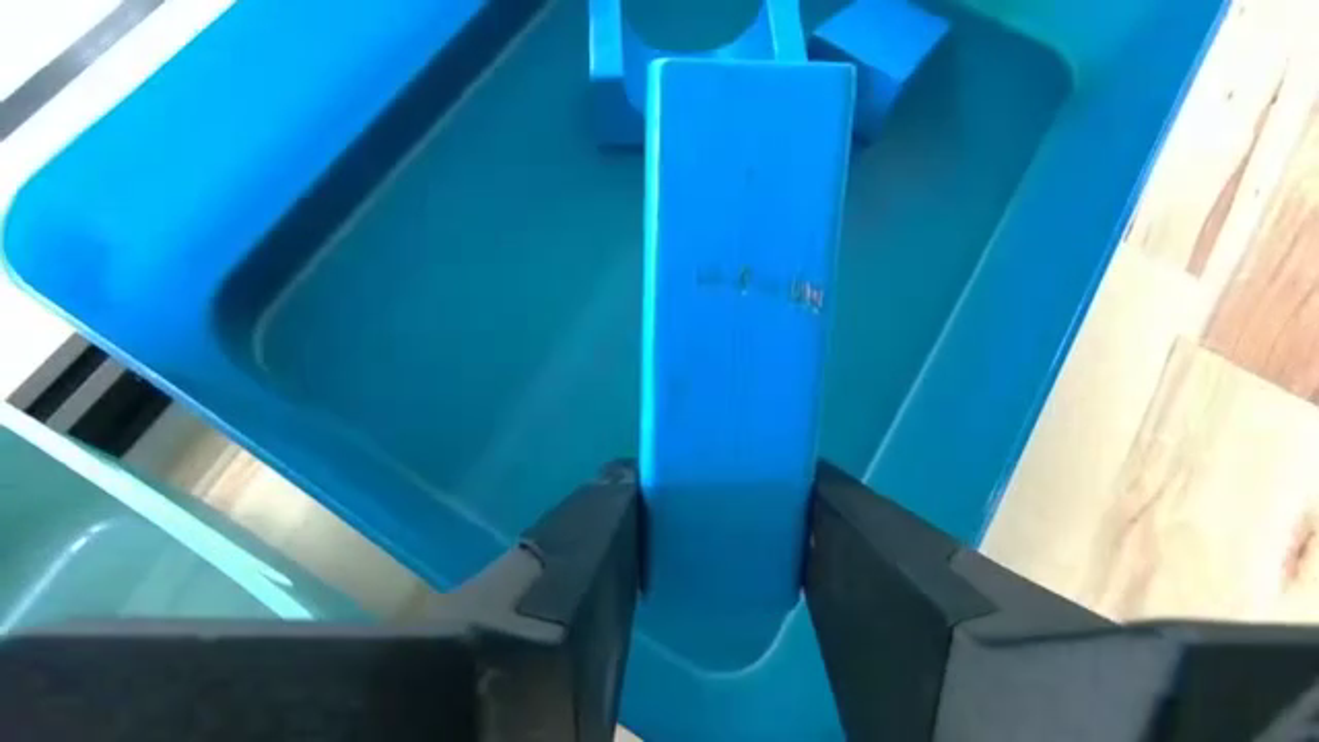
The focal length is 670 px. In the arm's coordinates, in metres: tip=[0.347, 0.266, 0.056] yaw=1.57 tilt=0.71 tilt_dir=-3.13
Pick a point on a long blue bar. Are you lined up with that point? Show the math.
Long blue bar: pixel (747, 328)
Going straight down, the gripper lands at: (725, 493)
Offset right in the image ≈ 0.001 m
Offset up in the image ≈ 0.015 m
Image right, in the arm's axes = (cos(yaw), sin(yaw)) = (cos(1.57), sin(1.57)) = (0.001, 1.000)
Image up, in the arm's axes = (-sin(yaw), cos(yaw)) = (-1.000, 0.001)
Move = offset right × image right + offset up × image up = 0.001 × (0.001, 1.000) + 0.015 × (-1.000, 0.001) = (-0.015, 0.001) m
Goal = tip + move = (0.347, 0.266) + (-0.015, 0.001) = (0.332, 0.267) m
Distance to move = √((-0.015)² + 0.001²) = 0.015 m
Lined up (within 0.02 m)? 0.015 < 0.02, so yes
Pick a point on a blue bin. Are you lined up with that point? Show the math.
Blue bin: pixel (310, 310)
Going straight down, the gripper lands at: (725, 493)
Offset right in the image ≈ -0.110 m
Offset up in the image ≈ 0.063 m
Image right, in the arm's axes = (cos(yaw), sin(yaw)) = (cos(1.57), sin(1.57)) = (0.001, 1.000)
Image up, in the arm's axes = (-sin(yaw), cos(yaw)) = (-1.000, 0.001)
Move = offset right × image right + offset up × image up = -0.110 × (0.001, 1.000) + 0.063 × (-1.000, 0.001) = (-0.063, -0.110) m
Goal = tip + move = (0.347, 0.266) + (-0.063, -0.110) = (0.284, 0.156) m
Distance to move = √((-0.063)² + (-0.110)²) = 0.127 m
Lined up (within 0.02 m)? 0.127 ≥ 0.02, so no
